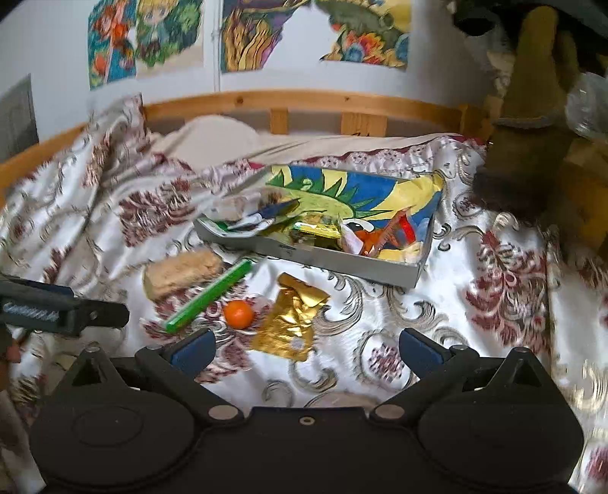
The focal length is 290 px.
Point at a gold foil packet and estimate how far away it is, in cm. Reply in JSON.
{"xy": [292, 321], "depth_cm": 30.3}
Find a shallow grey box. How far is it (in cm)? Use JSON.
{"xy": [326, 262], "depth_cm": 34.7}
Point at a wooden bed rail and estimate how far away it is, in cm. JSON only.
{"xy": [304, 104], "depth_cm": 65.2}
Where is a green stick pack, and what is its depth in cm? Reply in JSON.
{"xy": [209, 296], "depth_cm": 32.6}
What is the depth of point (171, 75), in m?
0.66
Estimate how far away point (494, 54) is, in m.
0.34
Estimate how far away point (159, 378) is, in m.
0.07
